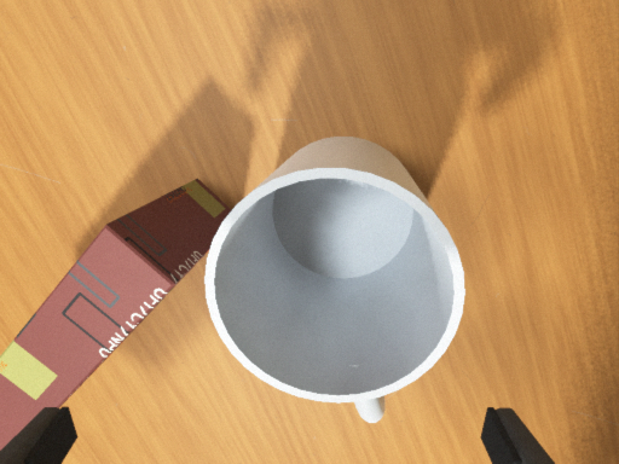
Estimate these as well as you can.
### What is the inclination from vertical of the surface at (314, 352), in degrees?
Approx. 0°

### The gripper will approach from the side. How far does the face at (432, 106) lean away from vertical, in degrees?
Approx. 90°

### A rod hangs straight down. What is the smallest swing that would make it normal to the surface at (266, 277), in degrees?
Approx. 90°

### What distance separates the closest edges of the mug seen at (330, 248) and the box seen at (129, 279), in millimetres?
Approx. 16 mm

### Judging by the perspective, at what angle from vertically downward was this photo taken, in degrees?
Approx. 19°

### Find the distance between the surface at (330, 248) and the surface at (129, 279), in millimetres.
Approx. 109 mm

